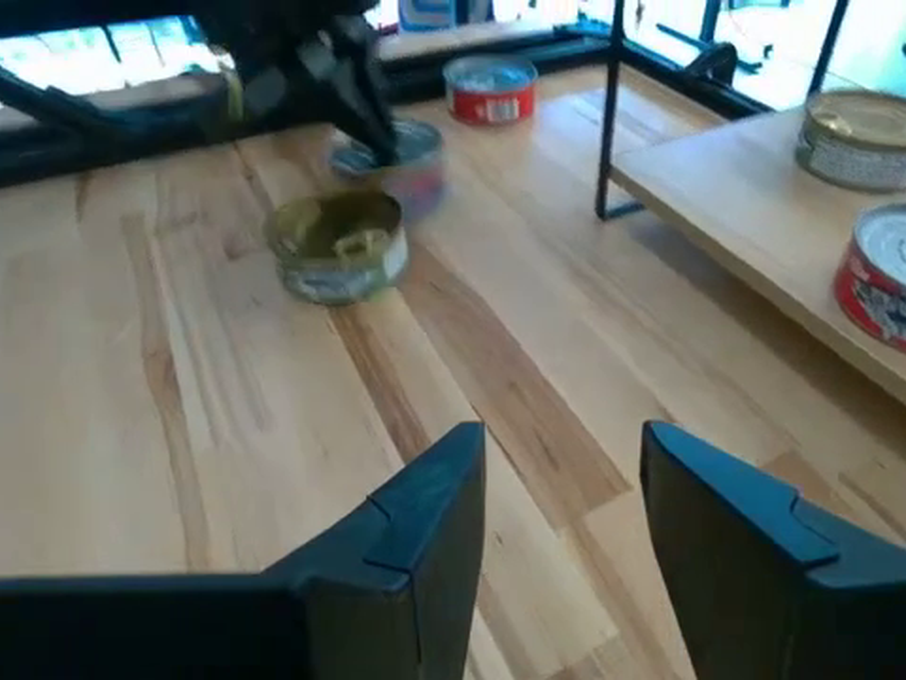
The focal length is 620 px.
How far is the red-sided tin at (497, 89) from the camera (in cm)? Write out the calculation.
Actual size ≈ 7.8 cm
Edge pixels: (448, 89), (535, 89)
Apparent size = 535 − 448 = 87 px
Depth = focal length × actual size / apparent size = 620 × 7.8 / 87 = 55.6 cm
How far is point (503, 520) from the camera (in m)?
0.271
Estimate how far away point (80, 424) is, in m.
0.307
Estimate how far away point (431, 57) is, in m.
0.633
